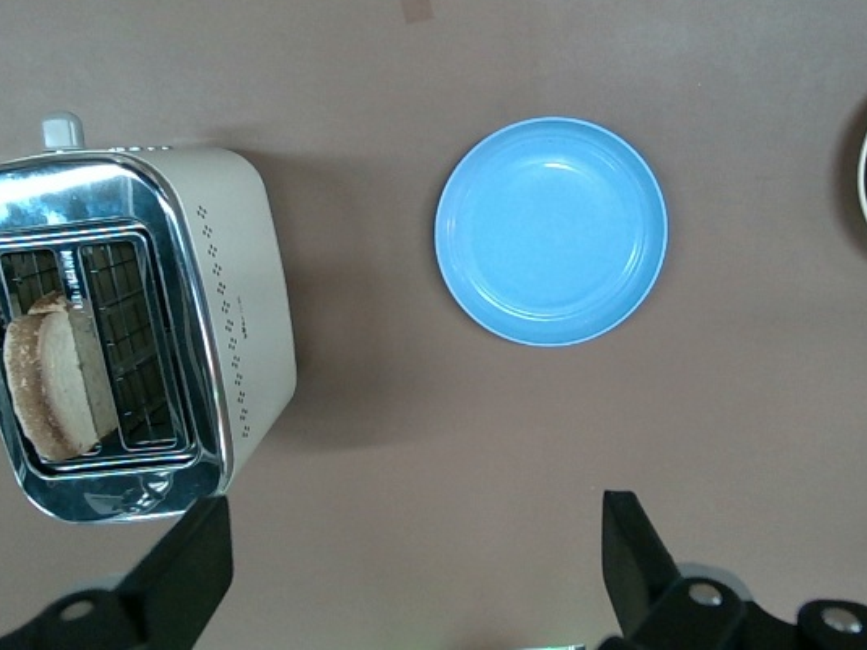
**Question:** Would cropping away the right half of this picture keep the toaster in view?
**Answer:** yes

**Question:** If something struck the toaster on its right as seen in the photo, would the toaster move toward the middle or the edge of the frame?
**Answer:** the edge

